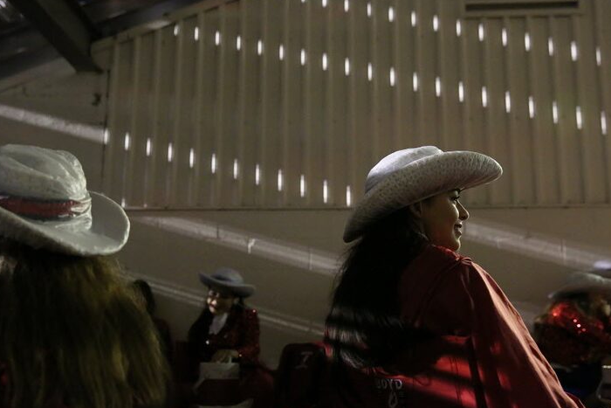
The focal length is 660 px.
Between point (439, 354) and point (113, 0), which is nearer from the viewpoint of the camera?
point (439, 354)

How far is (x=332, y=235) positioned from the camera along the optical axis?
4948 millimetres

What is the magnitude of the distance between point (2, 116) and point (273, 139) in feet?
7.34

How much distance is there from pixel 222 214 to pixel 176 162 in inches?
21.9

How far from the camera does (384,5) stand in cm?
528

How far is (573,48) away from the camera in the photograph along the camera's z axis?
5127 mm

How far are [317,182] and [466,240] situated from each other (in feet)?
3.90

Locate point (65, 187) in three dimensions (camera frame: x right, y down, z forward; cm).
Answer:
(-42, -3, 113)

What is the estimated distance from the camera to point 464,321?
129 centimetres

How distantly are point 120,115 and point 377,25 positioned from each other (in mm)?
2168

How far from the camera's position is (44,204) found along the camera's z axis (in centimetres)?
110

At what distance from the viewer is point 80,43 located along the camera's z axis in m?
5.06

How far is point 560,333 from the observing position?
146 inches

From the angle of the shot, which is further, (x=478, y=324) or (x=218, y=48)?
(x=218, y=48)

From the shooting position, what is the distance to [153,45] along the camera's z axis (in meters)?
5.37

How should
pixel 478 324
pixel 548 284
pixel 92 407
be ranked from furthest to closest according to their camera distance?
pixel 548 284 → pixel 478 324 → pixel 92 407

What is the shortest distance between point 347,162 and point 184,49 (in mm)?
1628

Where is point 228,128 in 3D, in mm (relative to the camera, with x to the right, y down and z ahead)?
(-608, -590, 5179)

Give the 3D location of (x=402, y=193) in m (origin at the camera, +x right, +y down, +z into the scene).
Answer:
(0.23, -0.03, 1.59)

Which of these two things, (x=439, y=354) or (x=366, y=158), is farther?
(x=366, y=158)

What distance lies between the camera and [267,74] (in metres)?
5.24

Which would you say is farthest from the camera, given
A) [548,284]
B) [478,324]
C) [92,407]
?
[548,284]

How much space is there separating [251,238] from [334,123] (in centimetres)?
109
